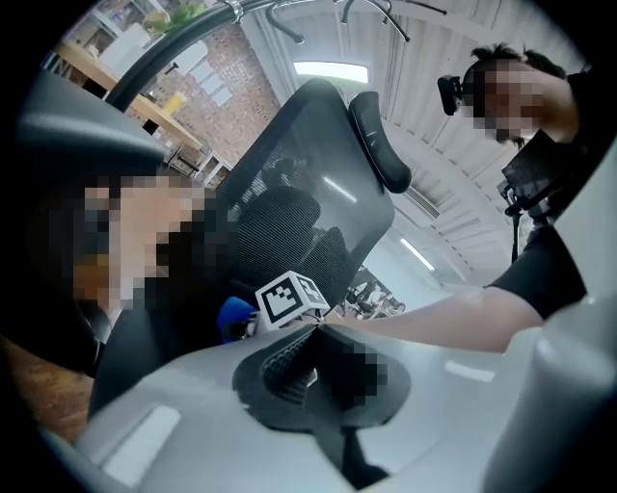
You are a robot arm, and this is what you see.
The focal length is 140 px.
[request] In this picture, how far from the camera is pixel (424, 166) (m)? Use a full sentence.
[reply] Pixel (424, 166) sits 1.61 meters from the camera.
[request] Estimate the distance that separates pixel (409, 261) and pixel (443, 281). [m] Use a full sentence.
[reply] The segment joining pixel (409, 261) and pixel (443, 281) has a length of 1.17 meters.
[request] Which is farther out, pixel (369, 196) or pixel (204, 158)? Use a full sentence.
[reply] From the camera's viewpoint, the farther of pixel (369, 196) and pixel (204, 158) is pixel (204, 158).
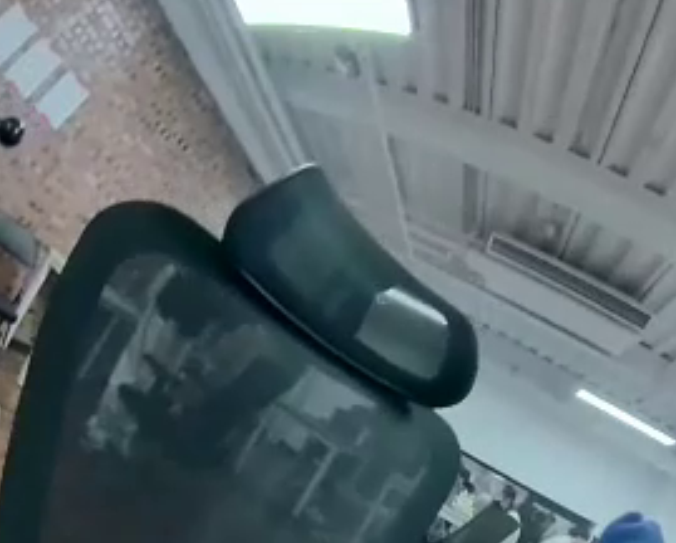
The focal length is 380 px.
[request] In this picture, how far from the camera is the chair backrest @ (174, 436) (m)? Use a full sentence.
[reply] The chair backrest @ (174, 436) sits 0.32 meters from the camera.
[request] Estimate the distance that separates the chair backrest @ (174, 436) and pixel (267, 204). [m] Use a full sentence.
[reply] The segment joining the chair backrest @ (174, 436) and pixel (267, 204) has a length of 0.22 meters.
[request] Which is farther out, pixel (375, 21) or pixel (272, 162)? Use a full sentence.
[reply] From the camera's viewpoint, the farther of pixel (375, 21) and pixel (272, 162) is pixel (272, 162).
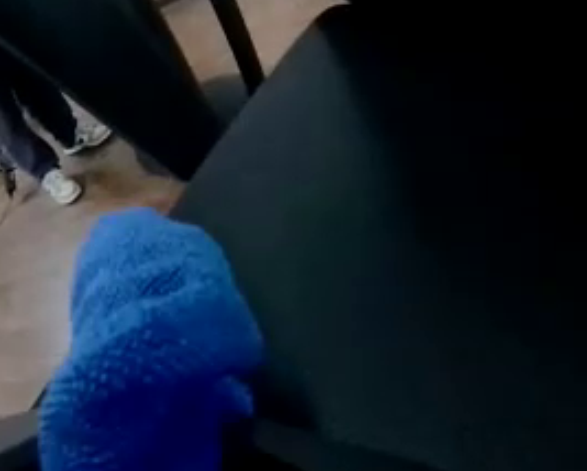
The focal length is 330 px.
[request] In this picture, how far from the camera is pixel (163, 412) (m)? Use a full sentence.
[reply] Pixel (163, 412) sits 0.06 meters from the camera.
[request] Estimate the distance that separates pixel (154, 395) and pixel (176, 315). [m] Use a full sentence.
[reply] The segment joining pixel (154, 395) and pixel (176, 315) has a length of 0.02 meters.
